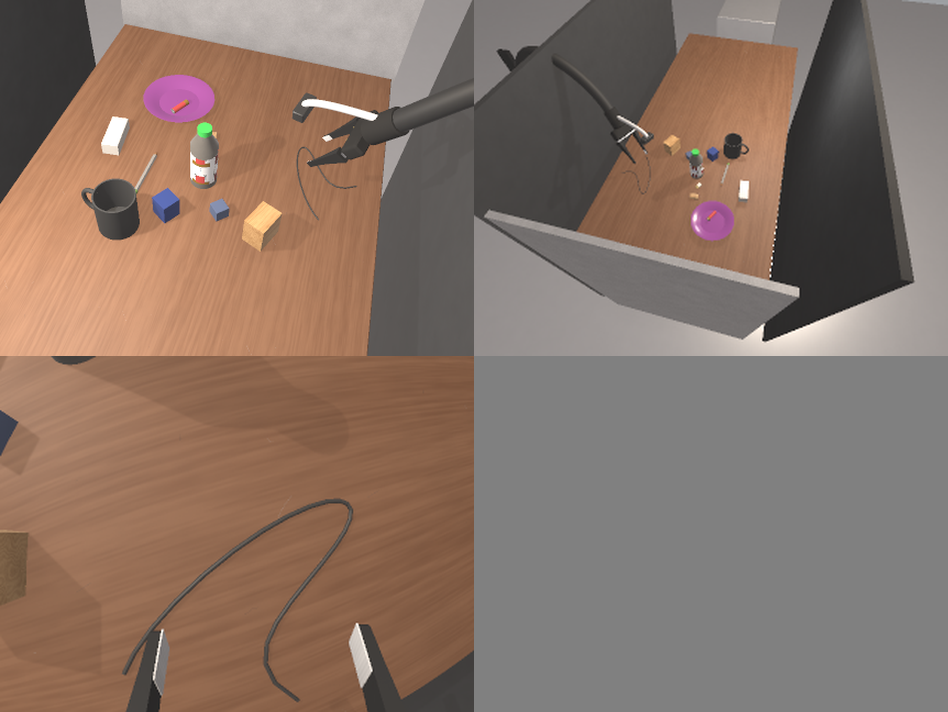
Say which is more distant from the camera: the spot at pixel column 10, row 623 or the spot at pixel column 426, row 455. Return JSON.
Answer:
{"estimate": "spot at pixel column 426, row 455"}
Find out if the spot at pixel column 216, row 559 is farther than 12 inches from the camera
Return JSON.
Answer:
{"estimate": false}
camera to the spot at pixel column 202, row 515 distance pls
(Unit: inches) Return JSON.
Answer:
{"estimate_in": 8.6}
